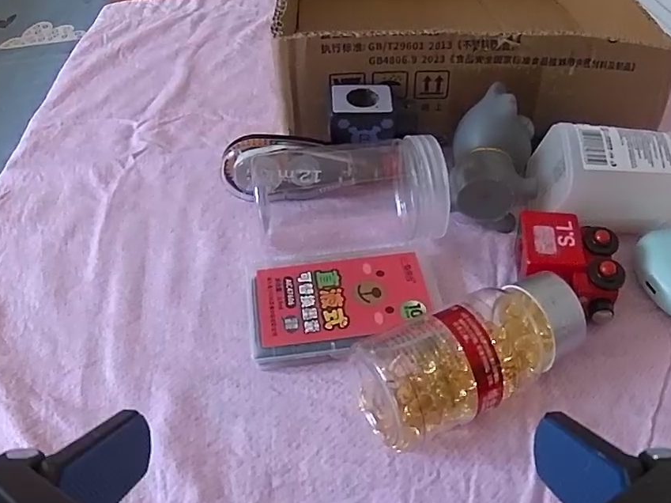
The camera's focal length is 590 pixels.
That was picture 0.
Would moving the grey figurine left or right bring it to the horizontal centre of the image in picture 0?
left
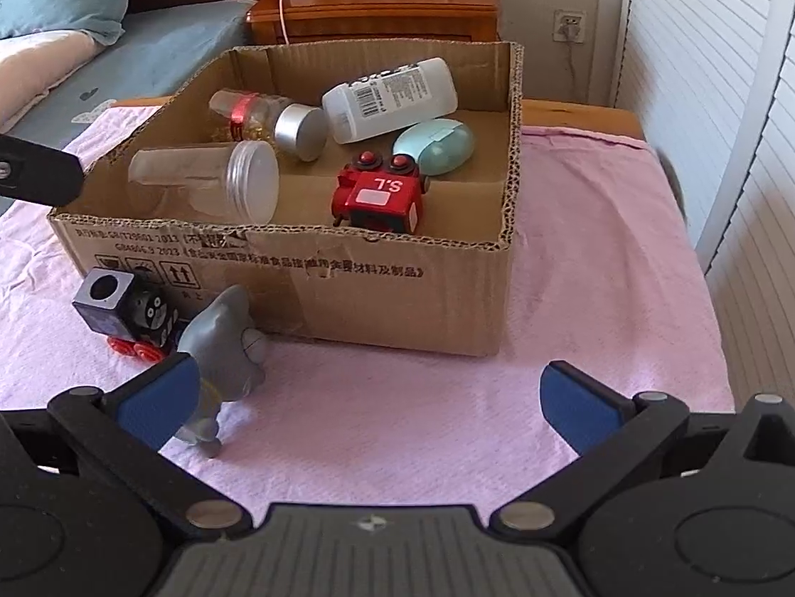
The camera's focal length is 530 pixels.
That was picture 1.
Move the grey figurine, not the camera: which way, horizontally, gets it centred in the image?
right
